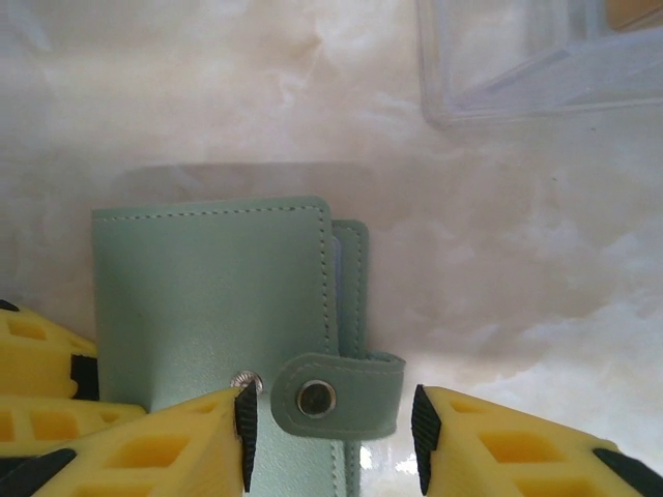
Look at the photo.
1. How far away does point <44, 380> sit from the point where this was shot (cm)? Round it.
11
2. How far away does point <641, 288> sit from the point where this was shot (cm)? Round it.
13
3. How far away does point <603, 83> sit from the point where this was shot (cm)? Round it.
12
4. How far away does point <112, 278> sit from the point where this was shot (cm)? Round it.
12
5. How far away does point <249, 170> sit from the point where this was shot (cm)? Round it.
13
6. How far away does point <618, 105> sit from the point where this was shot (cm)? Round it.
12
